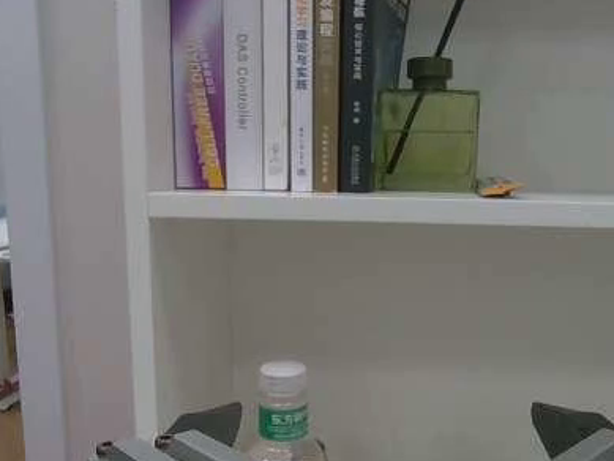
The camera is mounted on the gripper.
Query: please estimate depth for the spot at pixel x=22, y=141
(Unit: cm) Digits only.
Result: 73.8
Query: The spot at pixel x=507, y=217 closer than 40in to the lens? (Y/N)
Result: Y
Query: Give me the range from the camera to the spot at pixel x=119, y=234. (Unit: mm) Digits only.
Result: 742
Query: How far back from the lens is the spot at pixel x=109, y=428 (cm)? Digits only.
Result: 77.1
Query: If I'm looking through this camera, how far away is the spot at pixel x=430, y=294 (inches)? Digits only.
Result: 27.4
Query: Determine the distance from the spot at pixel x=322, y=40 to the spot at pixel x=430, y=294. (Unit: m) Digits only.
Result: 0.323
